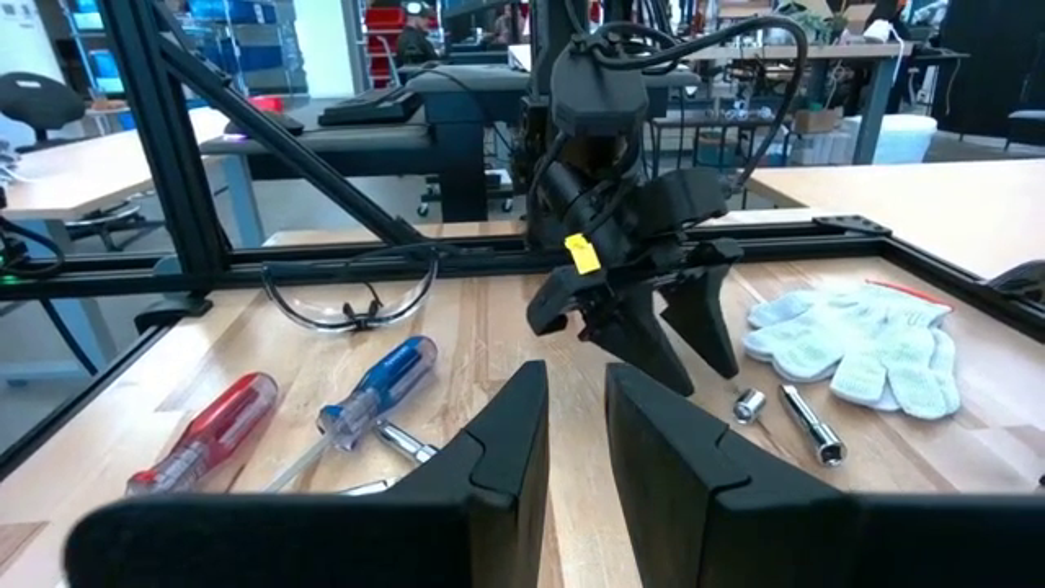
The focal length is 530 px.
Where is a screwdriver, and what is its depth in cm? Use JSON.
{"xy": [226, 422], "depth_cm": 31.5}
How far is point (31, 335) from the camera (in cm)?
205.5
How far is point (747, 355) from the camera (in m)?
0.410
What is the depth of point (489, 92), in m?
0.824
